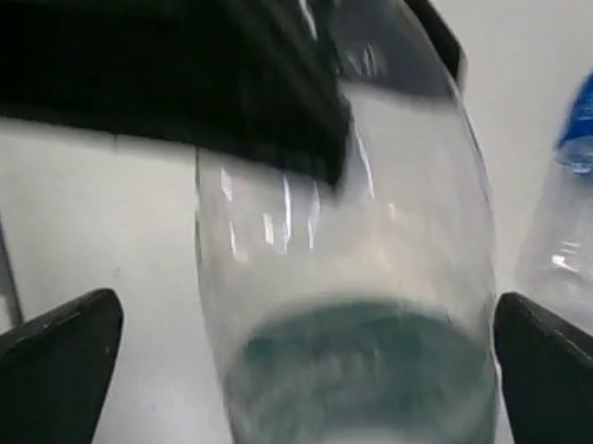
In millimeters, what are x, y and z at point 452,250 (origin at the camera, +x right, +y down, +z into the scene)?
(32, 6, 135)

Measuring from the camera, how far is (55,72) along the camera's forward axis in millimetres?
123

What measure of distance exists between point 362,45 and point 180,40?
0.04 metres

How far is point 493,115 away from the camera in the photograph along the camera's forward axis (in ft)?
1.56

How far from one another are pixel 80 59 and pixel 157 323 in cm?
38.8

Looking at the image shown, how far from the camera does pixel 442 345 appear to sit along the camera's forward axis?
0.441 feet

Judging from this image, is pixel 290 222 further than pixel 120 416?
No

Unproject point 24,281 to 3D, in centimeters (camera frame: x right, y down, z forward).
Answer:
(-22.2, 4.9, 54.5)

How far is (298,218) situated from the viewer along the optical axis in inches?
4.91

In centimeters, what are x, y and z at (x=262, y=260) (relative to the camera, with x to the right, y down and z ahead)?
(-0.7, 0.7, 12.8)

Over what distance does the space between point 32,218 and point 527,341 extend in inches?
20.67

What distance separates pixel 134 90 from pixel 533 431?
95 millimetres

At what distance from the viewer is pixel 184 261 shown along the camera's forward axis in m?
0.50

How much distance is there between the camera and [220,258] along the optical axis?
0.14 metres

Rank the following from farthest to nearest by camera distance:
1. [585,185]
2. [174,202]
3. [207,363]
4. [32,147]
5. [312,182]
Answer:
[32,147]
[174,202]
[207,363]
[585,185]
[312,182]

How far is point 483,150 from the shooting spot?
466 millimetres

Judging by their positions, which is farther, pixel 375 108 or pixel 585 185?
pixel 585 185

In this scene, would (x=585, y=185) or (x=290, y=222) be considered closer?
(x=290, y=222)

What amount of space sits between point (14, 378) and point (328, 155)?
0.06 m

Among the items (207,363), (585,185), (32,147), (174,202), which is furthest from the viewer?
(32,147)

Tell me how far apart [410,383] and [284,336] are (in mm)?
28

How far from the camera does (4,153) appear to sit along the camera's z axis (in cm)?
61.8

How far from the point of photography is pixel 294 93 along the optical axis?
103mm
